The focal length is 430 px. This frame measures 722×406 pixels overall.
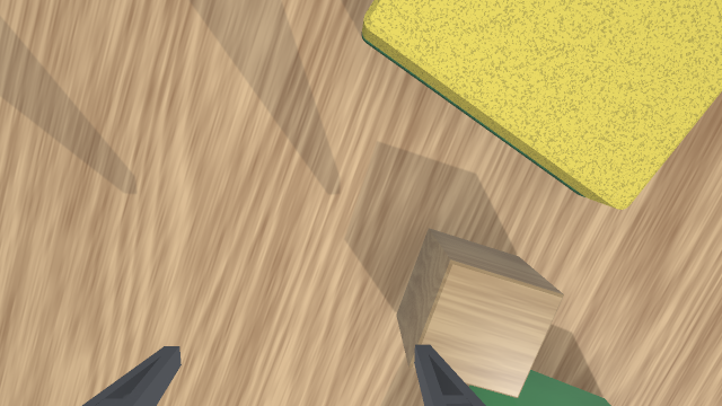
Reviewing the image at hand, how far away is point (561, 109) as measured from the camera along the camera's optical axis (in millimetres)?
143

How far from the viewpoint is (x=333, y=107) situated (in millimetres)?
170

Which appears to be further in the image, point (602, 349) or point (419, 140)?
point (602, 349)

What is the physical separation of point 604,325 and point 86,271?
0.228m

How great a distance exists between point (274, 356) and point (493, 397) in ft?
0.312

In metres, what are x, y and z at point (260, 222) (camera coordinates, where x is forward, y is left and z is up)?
(0.179, 0.042, -0.008)

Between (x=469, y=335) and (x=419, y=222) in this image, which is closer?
(x=469, y=335)

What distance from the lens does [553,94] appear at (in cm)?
14.2

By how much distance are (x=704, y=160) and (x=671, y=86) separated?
0.188 ft

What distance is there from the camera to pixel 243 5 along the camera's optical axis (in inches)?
6.34

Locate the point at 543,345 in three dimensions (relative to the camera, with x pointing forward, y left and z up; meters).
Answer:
(0.194, -0.083, -0.065)

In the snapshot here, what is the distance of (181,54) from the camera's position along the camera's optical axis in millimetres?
164

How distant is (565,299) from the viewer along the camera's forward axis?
190 mm

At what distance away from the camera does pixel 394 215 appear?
0.180m

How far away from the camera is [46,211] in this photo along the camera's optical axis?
0.574 feet

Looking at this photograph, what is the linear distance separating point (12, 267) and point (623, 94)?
0.245m

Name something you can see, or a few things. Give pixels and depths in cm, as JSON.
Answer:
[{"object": "block", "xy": [477, 311], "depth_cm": 14.4}, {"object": "sponge", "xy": [565, 77], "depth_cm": 14.1}]

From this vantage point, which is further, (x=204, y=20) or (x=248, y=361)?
(x=248, y=361)
